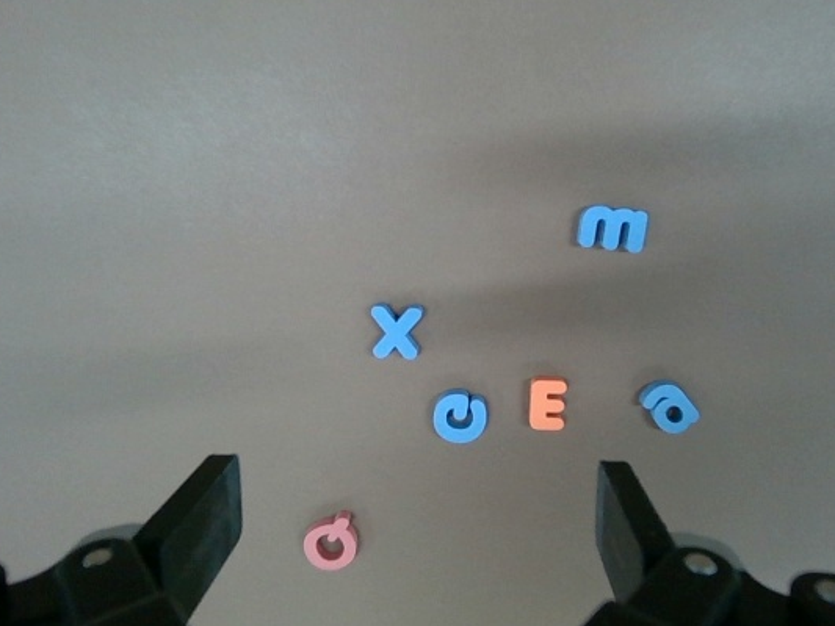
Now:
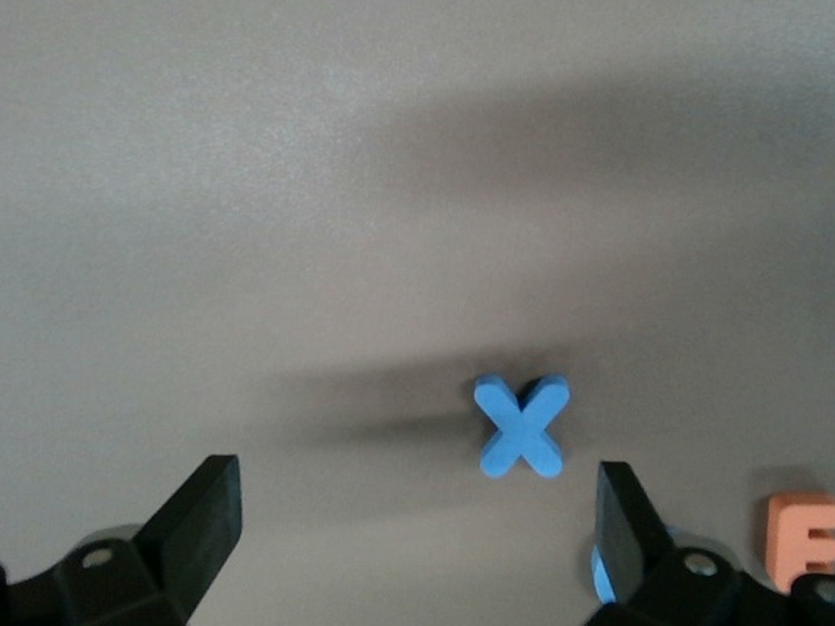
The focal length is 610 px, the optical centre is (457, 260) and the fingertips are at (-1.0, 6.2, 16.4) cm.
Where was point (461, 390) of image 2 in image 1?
[366, 310]
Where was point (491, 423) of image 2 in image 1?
[381, 328]
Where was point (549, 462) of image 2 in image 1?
[410, 351]
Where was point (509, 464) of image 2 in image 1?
[388, 351]
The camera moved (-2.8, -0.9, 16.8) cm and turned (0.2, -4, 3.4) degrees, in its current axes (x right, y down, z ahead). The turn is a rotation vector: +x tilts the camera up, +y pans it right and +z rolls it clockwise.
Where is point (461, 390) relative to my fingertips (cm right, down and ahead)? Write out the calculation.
In image 1: (366, 310)
Lens distortion: small
Corrected for the turn = (366, 310) rotated by (-0.2, 4, -3.4) degrees = (412, 316)
Shift in y = 316 - 390 = -74 px
Pixels from centre = 316 - 260 = 56 px
Depth = (focal length × move down - pixels from centre × move ahead) / shift = (610 × (-0.9) - 56 × 16.8) / (-74) = (-549 - 940.8) / (-74) = -1489.8 / (-74) = 20.1 cm
Right of the camera = (x - centre x) × depth / focal length = (461 - 457) × 20.1 / 610 = 0.1 cm
Down from the camera = (y - centre y) × depth / focal length = (390 - 260) × 20.1 / 610 = 4.3 cm
Offset = (right, down, depth) - fingertips = (0.1, 4.3, 20.1) - (-1.0, 6.2, 16.4) = (1.1, -1.9, 3.7) cm
Between the fingers? no
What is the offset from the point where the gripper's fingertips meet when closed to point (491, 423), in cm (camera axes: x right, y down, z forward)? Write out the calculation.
In image 1: (381, 328)
Lens distortion: small
Corrected for the turn = (381, 328) rotated by (-0.2, 4, -3.4) degrees = (428, 333)
Shift in y = 333 - 423 = -90 px
Pixels from centre = 333 - 260 = 73 px
Depth = (focal length × move down - pixels from centre × move ahead) / shift = (610 × (-0.9) - 73 × 16.8) / (-90) = (-549 - 1226.4) / (-90) = -1775.4 / (-90) = 19.7 cm
Right of the camera = (x - centre x) × depth / focal length = (491 - 457) × 19.7 / 610 = 1.1 cm
Down from the camera = (y - centre y) × depth / focal length = (423 - 260) × 19.7 / 610 = 5.3 cm
Offset = (right, down, depth) - fingertips = (1.1, 5.3, 19.7) - (-1.0, 6.2, 16.4) = (2.1, -0.9, 3.3) cm
Between the fingers? no
